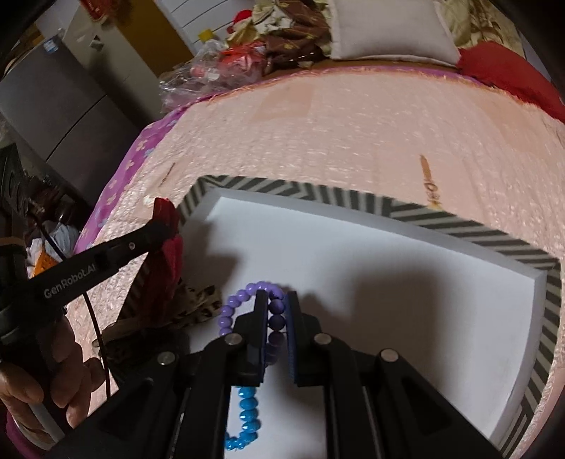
How far from the camera would you say pixel (364, 263) is?
Approximately 138 mm.
Any idea how far pixel (195, 285) is from pixel (404, 137)?
roughly 262 mm
Range to the striped box at pixel (441, 221)?
The camera is 100 mm from the striped box at pixel (441, 221).
Based on this photo, what's the distance between the striped box at pixel (441, 221) and pixel (378, 198)?
Best guess: 44 mm.
What distance separates pixel (122, 301) from the camera?
234 mm from the camera.
